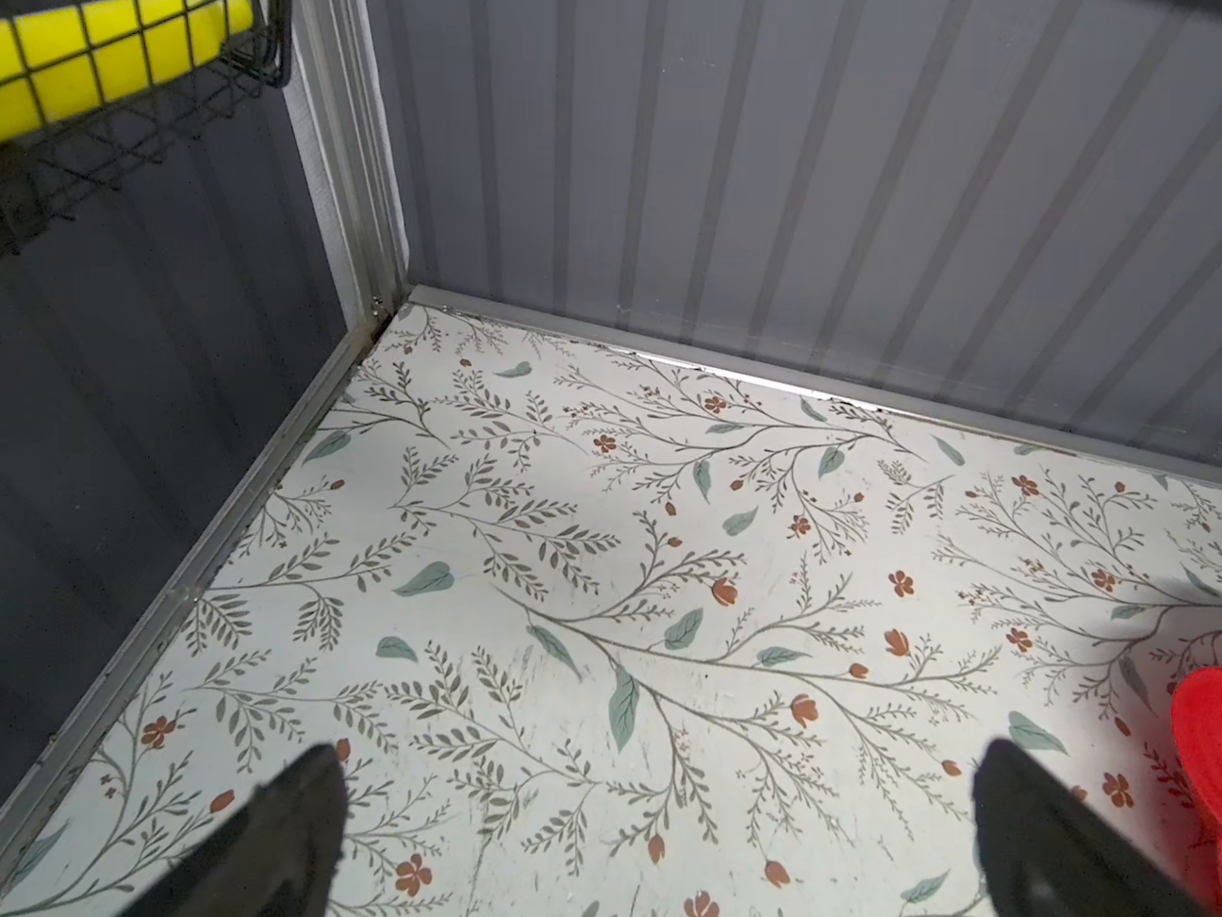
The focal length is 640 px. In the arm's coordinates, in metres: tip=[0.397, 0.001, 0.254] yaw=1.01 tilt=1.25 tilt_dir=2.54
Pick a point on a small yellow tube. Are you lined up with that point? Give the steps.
Small yellow tube: at (75, 50)
Going straight down, the gripper lands: below the image
Gap right in the image ≈ -0.113 m
Gap up in the image ≈ 0.098 m
Image right, in the arm's axes = (cos(yaw), sin(yaw)) = (cos(1.01), sin(1.01)) = (0.532, 0.847)
Image up, in the arm's axes = (-sin(yaw), cos(yaw)) = (-0.847, 0.532)
Move = gap right × image right + gap up × image up = -0.113 × (0.532, 0.847) + 0.098 × (-0.847, 0.532) = (-0.143, -0.044) m
Target = tip + move = (0.397, 0.001) + (-0.143, -0.044) = (0.254, -0.043) m
Length of the move = √((-0.143)² + (-0.044)²) = 0.150 m
Lined up (within 0.02 m)? 0.150 ≥ 0.02, so no
